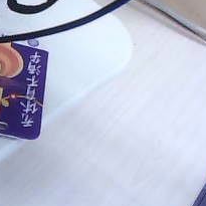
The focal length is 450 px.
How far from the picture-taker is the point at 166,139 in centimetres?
47.7

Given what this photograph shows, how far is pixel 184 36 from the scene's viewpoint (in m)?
0.595

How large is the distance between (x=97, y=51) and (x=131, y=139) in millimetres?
96

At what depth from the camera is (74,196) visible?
39.9 cm

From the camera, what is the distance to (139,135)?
469mm

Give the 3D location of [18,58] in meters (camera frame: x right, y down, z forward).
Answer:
(-0.073, -0.038, 0.390)

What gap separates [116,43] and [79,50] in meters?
0.042

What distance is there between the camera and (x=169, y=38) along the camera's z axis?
0.583m

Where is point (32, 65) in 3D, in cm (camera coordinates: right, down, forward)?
(-6.1, -3.2, 39.0)

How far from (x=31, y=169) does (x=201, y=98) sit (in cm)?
23.0

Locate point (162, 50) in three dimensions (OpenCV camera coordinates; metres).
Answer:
(0.071, -0.063, 0.564)

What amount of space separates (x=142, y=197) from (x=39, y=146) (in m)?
0.106

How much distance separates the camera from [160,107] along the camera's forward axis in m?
0.503

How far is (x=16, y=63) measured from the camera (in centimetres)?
38.6

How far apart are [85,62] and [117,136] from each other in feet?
0.278

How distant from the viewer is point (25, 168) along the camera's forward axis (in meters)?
0.399

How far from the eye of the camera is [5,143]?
339 mm
